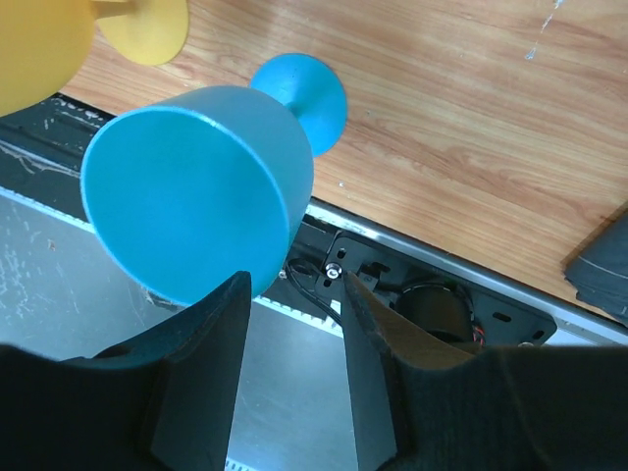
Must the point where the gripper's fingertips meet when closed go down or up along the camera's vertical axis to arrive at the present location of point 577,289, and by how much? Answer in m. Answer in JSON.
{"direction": "down", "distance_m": 0.024}

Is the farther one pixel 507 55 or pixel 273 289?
pixel 273 289

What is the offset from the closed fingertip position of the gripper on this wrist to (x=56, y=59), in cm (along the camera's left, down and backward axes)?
(10.5, -9.6, -1.7)

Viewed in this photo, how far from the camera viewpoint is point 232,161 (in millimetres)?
190

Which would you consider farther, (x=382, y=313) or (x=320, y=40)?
(x=320, y=40)

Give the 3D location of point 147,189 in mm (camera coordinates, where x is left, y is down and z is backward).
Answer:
(70, -18, -162)

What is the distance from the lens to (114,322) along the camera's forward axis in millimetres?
455

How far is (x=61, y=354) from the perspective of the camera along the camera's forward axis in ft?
1.714

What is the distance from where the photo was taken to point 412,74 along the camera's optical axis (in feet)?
0.808

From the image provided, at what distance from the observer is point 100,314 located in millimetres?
453

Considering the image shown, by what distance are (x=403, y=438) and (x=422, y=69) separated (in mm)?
235

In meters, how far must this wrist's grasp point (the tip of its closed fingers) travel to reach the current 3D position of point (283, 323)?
0.257

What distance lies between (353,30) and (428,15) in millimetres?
45

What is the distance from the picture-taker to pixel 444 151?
26.7 centimetres

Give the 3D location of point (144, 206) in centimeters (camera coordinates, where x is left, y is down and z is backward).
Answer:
(7.1, -1.1, -16.2)

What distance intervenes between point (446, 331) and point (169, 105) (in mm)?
232

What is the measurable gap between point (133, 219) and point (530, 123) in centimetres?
24.2

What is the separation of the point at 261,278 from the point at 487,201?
19.8cm

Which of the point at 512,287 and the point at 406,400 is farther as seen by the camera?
the point at 512,287

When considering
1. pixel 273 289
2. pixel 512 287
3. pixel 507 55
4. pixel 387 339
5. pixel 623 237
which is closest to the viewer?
pixel 387 339

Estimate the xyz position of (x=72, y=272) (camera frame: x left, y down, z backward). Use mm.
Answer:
(268, 44, -425)

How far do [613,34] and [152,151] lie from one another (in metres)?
0.254

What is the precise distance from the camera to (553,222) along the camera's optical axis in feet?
0.903

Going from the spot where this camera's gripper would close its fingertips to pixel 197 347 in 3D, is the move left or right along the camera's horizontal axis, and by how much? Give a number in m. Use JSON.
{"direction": "left", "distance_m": 0.018}

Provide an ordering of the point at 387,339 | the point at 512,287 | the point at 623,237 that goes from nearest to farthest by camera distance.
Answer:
1. the point at 387,339
2. the point at 623,237
3. the point at 512,287

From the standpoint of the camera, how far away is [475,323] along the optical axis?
12.98 inches

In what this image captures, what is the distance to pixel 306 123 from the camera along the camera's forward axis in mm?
272
